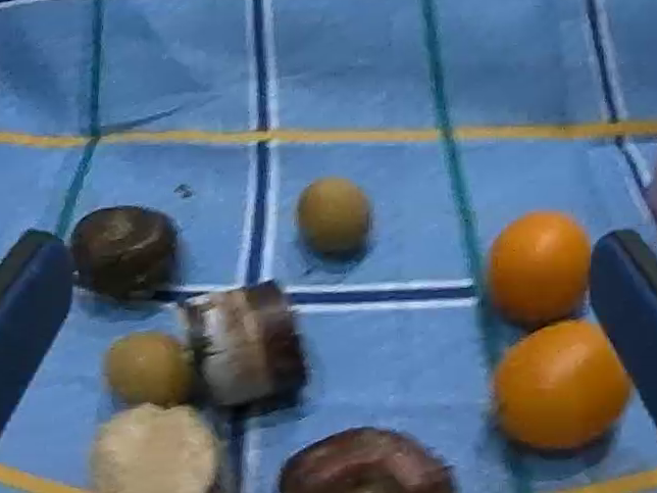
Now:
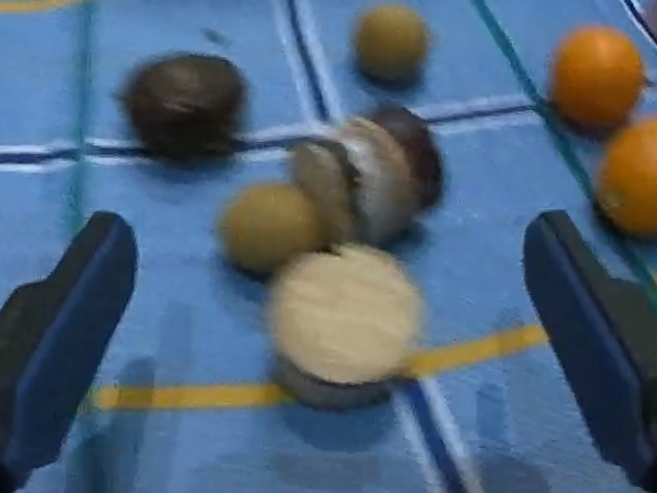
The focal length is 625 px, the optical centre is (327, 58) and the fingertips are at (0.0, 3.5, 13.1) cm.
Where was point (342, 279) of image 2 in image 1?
[159, 431]
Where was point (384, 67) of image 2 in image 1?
[324, 239]
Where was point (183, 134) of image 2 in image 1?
[108, 276]
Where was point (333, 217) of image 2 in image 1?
[189, 376]
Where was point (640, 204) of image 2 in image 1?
[524, 417]
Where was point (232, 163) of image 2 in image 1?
[157, 310]
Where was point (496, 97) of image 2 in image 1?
[433, 278]
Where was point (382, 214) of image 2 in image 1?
[225, 382]
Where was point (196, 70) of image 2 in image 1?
[131, 221]
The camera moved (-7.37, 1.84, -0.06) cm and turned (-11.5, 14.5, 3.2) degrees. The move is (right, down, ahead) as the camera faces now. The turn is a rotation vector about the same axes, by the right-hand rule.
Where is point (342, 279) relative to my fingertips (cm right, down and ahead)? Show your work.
Same point in image 1: (159, 431)
Lens distortion: too large to triangulate
Depth by eye ~ 13.1 cm
Right of the camera ~ 0.3 cm
Down from the camera ~ 4.8 cm
Offset = (right, down, depth) - fingertips = (0.3, 4.8, 13.1) - (0.0, 3.5, 13.1) = (0.3, 1.3, 0.0) cm
Between the fingers? maybe
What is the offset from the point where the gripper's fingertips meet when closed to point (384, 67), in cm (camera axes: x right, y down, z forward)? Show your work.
Same point in image 1: (324, 239)
Lens distortion: small
Without the rotation = (324, 239) rotated by (11.5, -14.5, -3.2) degrees = (172, 116)
Disparity in x = 172 - 384 = -212 px
Pixels from centre = 172 - 327 = -155 px
Depth = (focal length * move right - pixels from centre * move ahead) / disparity = (625 * (-7.37) - (-155) * (-0.06)) / (-212) = (-4606.25 - 9.3) / (-212) = -4615.55 / (-212) = 21.8 cm
Right of the camera = (x - centre x) * depth / focal length = (384 - 327) * 21.8 / 625 = 2.0 cm
Down from the camera = (y - centre y) * depth / focal length = (67 - 58) * 21.8 / 625 = 0.3 cm
Offset = (right, down, depth) - fingertips = (2.0, 0.3, 21.8) - (0.0, 3.5, 13.1) = (2.0, -3.2, 8.7) cm
Between the fingers? no
